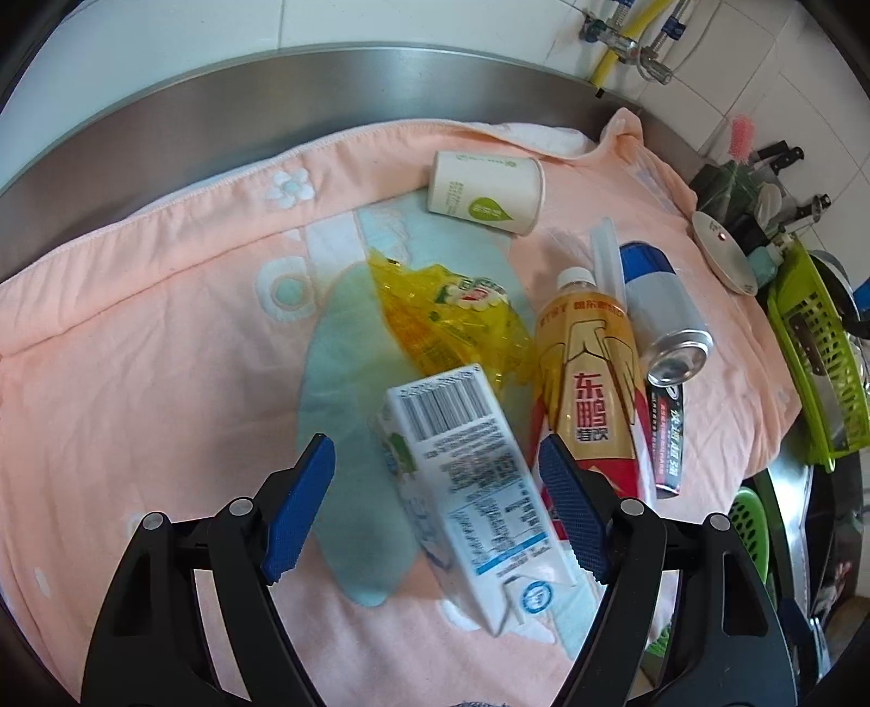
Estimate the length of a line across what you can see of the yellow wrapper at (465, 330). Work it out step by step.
Actual size ≈ 8.8 cm
Edges: (380, 304), (532, 351)
Size in pixels = √((532 - 380)² + (351 - 304)²) = 159 px
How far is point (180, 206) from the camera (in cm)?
18.1
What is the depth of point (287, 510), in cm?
7.3
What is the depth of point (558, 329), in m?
0.18
